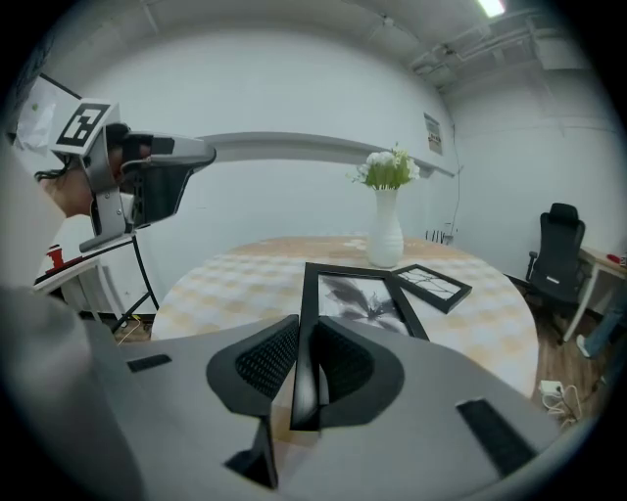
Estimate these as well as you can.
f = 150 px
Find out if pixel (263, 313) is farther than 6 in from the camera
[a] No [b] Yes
[b]
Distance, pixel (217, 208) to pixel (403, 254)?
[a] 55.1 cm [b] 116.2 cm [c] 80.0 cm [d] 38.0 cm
[b]
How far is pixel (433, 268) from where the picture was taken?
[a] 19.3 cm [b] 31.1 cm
[b]
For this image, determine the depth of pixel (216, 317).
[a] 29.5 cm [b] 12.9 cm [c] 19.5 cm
[c]
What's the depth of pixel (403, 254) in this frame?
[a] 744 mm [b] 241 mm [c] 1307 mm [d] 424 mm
[d]
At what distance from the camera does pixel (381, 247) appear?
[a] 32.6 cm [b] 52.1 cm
[a]
